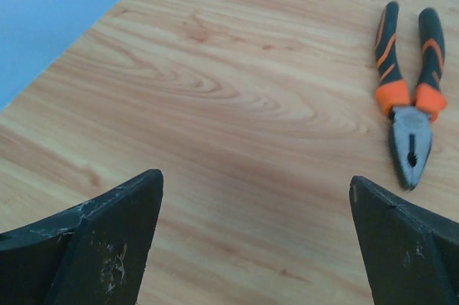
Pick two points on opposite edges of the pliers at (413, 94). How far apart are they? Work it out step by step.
Real size ≈ 5.0 cm
Endpoints: (375, 96), (441, 94)
Size in the image = sqrt((441 - 375)^2 + (96 - 94)^2) = 66 px
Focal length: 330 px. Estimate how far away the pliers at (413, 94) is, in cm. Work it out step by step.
Distance = focal length * real size / size in the image = 330 * 5.0 / 66 = 25.0 cm
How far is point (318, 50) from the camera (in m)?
0.310
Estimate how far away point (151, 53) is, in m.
0.307
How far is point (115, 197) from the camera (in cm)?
11.0
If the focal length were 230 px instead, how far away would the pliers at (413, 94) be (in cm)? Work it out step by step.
Distance = focal length * real size / size in the image = 230 * 5.0 / 66 = 17.4 cm
